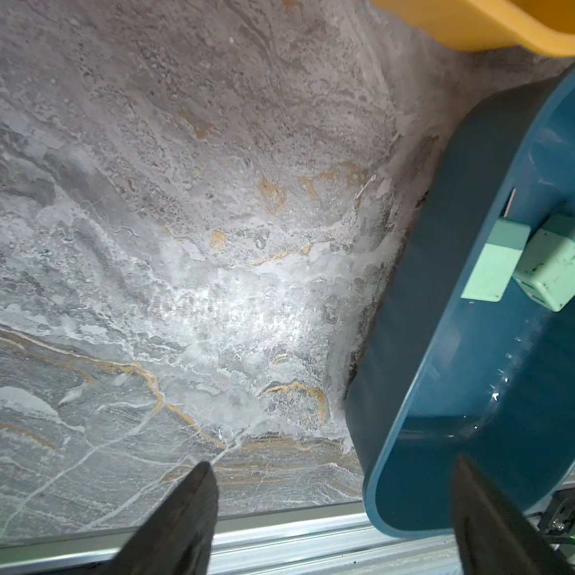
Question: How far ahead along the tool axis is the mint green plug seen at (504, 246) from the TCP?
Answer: 109 mm

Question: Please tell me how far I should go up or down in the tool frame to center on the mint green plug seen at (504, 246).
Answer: up 20 mm

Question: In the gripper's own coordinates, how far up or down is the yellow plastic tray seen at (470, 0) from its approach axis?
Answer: up 112 mm

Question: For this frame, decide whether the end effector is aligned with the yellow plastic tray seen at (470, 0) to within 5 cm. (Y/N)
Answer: N

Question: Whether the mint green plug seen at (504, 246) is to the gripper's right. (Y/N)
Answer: Y

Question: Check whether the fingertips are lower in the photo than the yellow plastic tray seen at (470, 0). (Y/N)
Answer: Y

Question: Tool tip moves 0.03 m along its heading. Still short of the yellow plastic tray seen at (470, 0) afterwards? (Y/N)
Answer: Y

